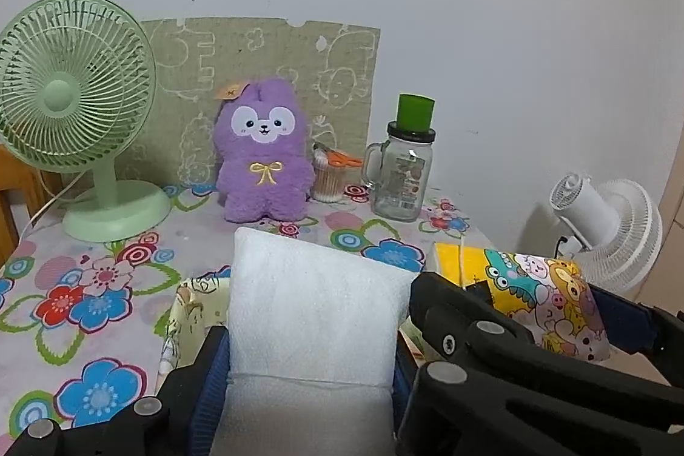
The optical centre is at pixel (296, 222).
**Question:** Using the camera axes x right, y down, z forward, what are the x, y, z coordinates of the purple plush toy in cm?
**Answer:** [-4.9, -8.6, 50.0]

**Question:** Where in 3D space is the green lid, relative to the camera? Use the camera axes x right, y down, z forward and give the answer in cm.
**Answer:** [15.6, -17.9, 48.2]

